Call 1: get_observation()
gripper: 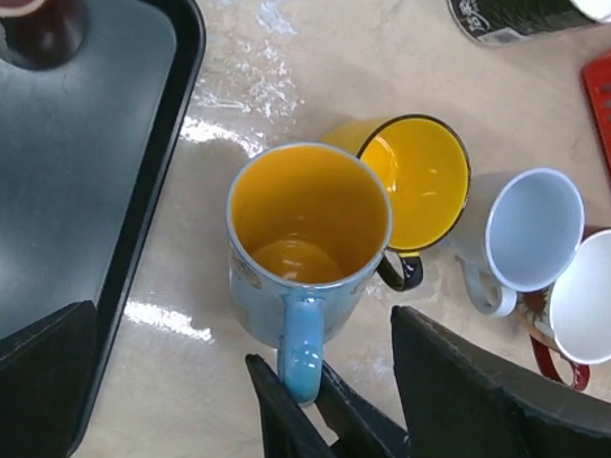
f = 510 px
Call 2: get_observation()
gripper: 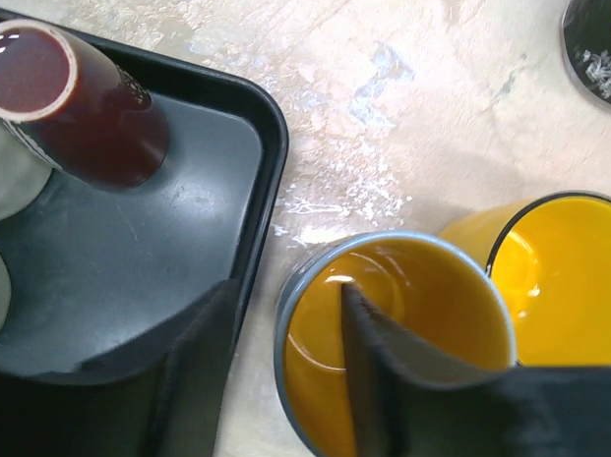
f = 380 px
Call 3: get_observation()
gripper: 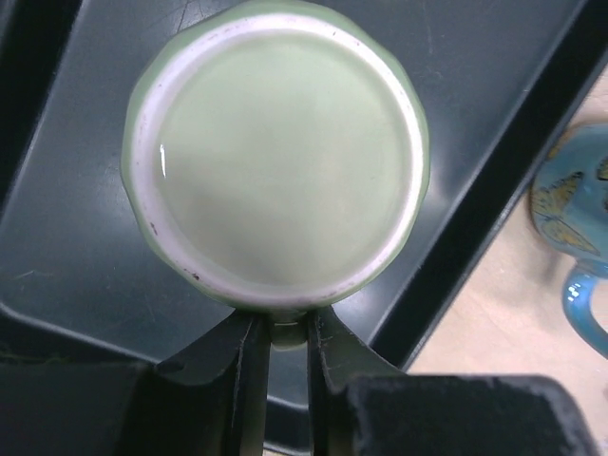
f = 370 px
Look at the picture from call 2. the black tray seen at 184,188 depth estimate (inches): 9.3
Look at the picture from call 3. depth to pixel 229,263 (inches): 3.8
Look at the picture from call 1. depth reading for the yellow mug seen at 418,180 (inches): 14.9
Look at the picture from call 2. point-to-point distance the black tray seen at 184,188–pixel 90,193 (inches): 2.2
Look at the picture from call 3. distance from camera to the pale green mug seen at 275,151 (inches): 3.6
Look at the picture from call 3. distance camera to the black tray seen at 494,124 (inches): 8.1
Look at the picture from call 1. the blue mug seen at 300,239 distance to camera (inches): 12.8
